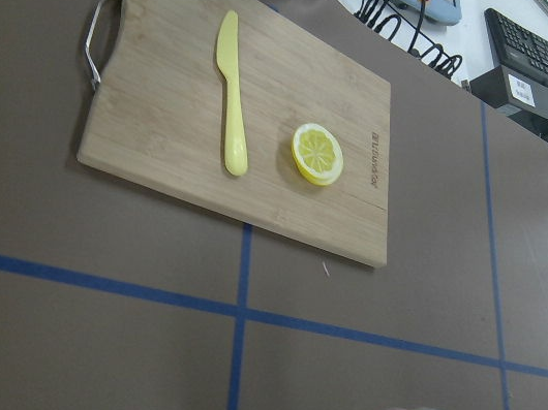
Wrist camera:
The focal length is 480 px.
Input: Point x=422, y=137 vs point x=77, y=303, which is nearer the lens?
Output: point x=77, y=303
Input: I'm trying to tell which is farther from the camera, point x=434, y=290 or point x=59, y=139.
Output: point x=434, y=290
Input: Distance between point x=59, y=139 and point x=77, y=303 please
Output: 5.0 in
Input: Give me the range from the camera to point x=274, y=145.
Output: 18.8 in
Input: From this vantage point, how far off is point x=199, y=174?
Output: 16.5 in
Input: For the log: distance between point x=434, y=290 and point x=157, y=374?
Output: 14.0 in
